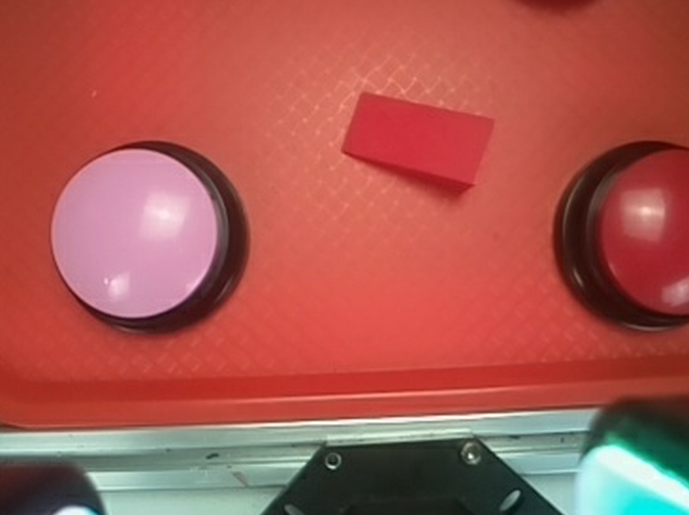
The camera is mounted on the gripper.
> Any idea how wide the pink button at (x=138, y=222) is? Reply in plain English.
The span of the pink button at (x=138, y=222) from edge to edge is 0.071 m.
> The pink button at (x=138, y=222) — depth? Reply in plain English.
From the lens, the pink button at (x=138, y=222) is about 0.254 m away.
